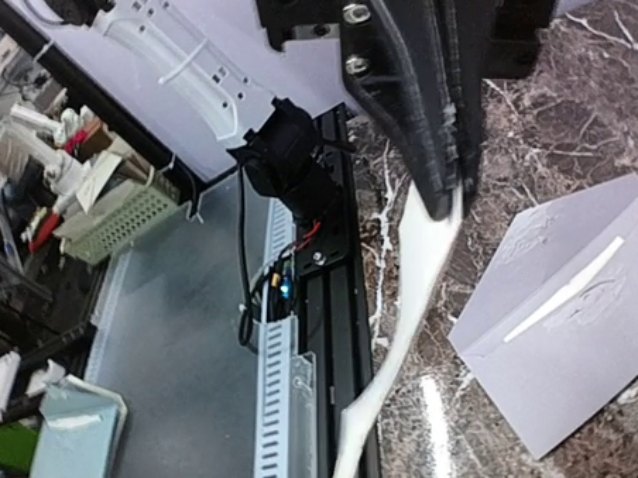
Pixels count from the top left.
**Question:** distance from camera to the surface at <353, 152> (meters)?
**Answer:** 0.623 meters, roughly.

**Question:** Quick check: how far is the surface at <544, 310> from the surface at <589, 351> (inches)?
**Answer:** Roughly 2.0 inches in a straight line.

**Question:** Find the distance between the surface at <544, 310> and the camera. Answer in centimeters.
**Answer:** The camera is 34.6 centimeters from the surface at <544, 310>.

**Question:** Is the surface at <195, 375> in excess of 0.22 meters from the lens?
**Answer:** Yep

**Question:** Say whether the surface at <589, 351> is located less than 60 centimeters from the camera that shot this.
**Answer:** Yep

